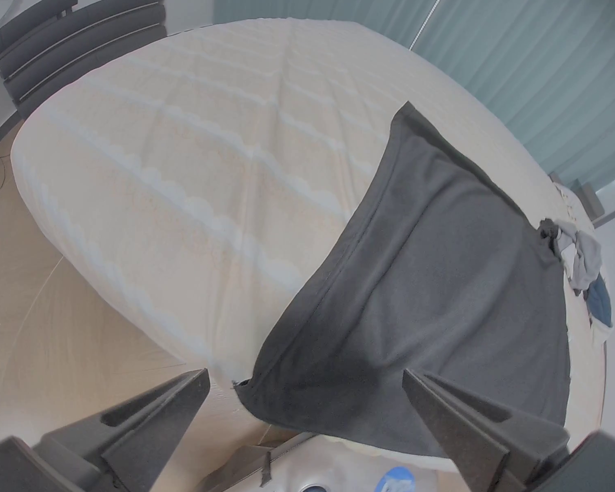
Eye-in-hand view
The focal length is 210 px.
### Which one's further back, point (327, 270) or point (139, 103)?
point (139, 103)

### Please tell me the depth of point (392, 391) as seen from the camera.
0.117 metres

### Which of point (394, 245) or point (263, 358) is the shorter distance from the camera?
point (263, 358)

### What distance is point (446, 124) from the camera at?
0.356 metres

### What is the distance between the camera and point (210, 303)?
0.122 metres

